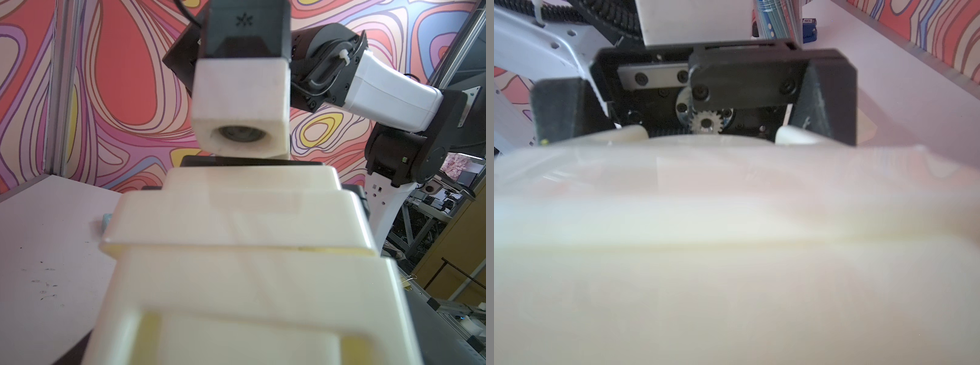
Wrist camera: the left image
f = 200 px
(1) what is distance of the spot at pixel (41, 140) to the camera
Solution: 51.2 centimeters.
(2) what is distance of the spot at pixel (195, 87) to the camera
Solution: 6.3 centimeters.
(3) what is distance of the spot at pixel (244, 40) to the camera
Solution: 6.5 centimeters.
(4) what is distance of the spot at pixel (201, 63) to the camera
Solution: 6.5 centimeters.
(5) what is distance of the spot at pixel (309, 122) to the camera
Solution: 64.2 centimeters.
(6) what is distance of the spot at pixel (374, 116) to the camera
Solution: 27.0 centimeters.
